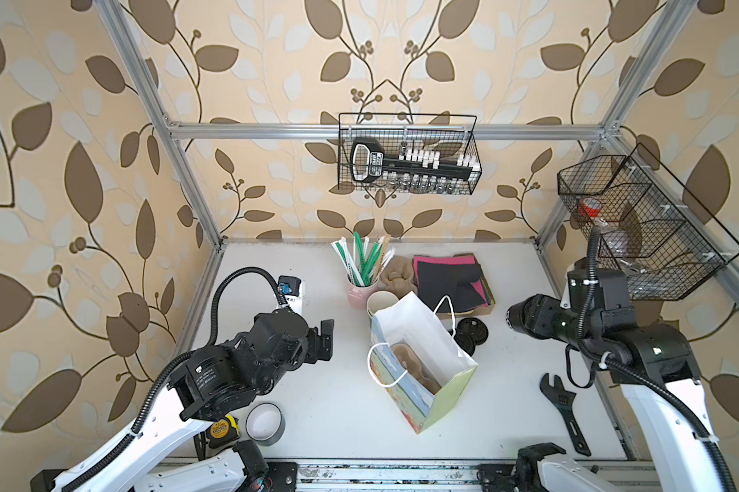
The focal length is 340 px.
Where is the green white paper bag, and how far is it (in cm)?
(424, 367), 87.6 cm
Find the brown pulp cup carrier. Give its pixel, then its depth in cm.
(410, 360), 90.5 cm
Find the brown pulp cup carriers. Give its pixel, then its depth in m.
(398, 279), 1.048 m
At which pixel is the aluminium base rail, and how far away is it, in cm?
(286, 482), 75.0 cm
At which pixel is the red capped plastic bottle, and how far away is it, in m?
(589, 206), 0.889 m
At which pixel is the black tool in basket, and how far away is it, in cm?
(368, 161), 85.7 cm
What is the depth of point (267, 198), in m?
1.129
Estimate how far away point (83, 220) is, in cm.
68.3
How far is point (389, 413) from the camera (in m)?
0.856
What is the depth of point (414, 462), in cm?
78.3
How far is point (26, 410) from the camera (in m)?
0.563
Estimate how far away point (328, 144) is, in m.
0.979
